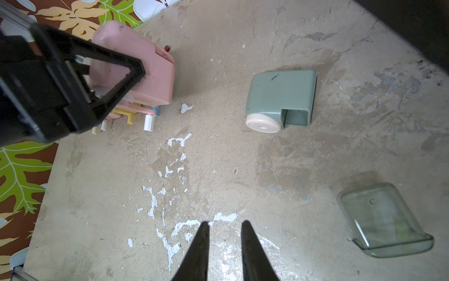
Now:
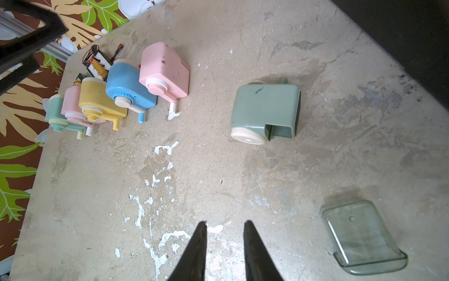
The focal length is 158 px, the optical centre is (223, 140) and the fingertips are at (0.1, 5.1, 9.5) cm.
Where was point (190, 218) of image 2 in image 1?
[203, 207]
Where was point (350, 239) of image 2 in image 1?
[371, 224]
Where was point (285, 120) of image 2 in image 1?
[302, 104]
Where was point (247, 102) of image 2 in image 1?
[263, 89]
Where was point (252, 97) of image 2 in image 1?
[268, 83]
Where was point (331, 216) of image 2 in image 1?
[349, 201]
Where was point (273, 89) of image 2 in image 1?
[289, 75]
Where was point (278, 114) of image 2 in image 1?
[295, 98]
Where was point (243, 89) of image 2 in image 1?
[258, 77]
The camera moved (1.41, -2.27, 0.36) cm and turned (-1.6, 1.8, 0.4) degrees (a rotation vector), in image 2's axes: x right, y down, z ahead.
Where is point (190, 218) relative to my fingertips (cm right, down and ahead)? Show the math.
Match in image 1: (203, 207)
Lens distortion: small, but non-square pixels can throw off triangulation
Estimated depth ~ 26.1 cm
Right of the camera ~ -5.5 cm
Down from the camera ~ 12.1 cm
Offset = (right, down, depth) - fingertips = (-5.5, 12.1, 26.1) - (0.1, 5.1, 9.5) = (-5.6, 7.0, 16.6) cm
Would closing now pinch that exact spot? no
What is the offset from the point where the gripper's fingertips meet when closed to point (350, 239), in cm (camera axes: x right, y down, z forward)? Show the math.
Match in image 1: (371, 224)
Lens distortion: small, but non-square pixels can throw off triangulation
Estimated depth ~ 15.6 cm
Right of the camera ~ 12.7 cm
Down from the camera ~ 9.1 cm
Offset = (right, down, depth) - fingertips = (12.7, 9.1, 15.6) - (0.1, 5.1, 9.5) = (12.6, 4.0, 6.1) cm
Would closing now pinch that exact spot? no
